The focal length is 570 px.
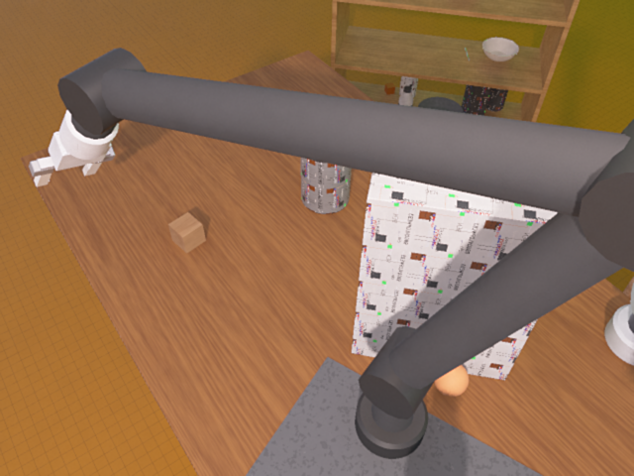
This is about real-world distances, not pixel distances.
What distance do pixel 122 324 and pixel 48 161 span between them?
22.1 cm

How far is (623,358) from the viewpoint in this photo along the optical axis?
0.701 metres

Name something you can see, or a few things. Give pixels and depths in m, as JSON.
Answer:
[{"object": "ball", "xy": [453, 382], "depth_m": 0.648}, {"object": "cube", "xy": [187, 232], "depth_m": 0.795}]

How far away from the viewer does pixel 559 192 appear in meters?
0.295

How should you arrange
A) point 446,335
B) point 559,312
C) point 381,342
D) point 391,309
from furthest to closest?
point 559,312
point 381,342
point 391,309
point 446,335

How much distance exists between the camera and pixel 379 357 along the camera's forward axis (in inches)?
21.34

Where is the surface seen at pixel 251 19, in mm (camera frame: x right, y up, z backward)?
(-318, 1053, -2771)

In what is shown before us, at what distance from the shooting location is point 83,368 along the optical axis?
1537 millimetres

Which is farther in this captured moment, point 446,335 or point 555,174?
point 446,335

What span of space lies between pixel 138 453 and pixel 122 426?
8.5 cm

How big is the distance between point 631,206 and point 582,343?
517 millimetres

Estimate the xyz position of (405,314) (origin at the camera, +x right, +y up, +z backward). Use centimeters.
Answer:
(9.7, -8.4, -62.8)

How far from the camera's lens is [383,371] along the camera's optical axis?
0.524 meters

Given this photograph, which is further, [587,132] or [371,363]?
[371,363]

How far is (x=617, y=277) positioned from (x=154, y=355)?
1.531 metres

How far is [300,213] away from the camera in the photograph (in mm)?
868

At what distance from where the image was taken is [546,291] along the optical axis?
0.344m

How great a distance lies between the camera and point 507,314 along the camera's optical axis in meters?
0.377
